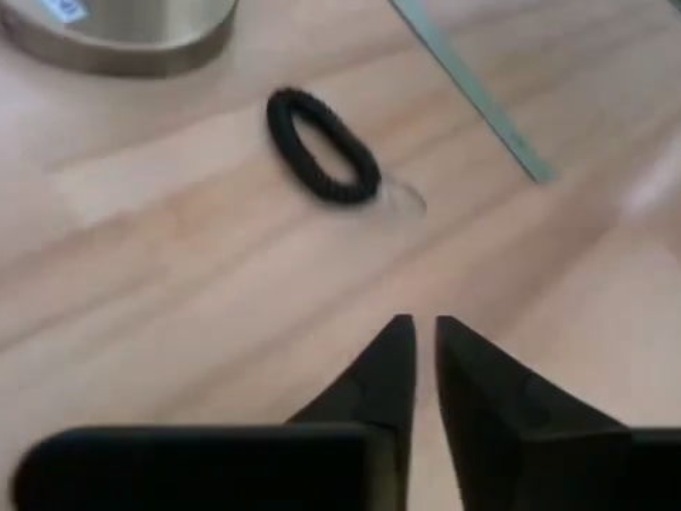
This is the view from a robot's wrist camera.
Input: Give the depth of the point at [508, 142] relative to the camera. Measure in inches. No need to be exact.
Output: 9in
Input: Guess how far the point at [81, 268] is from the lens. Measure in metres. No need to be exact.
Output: 0.15m
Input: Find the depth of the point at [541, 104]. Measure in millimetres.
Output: 264mm
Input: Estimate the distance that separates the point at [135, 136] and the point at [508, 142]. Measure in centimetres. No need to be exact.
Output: 18cm
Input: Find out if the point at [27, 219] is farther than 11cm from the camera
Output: yes
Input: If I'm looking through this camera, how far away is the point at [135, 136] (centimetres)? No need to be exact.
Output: 18cm
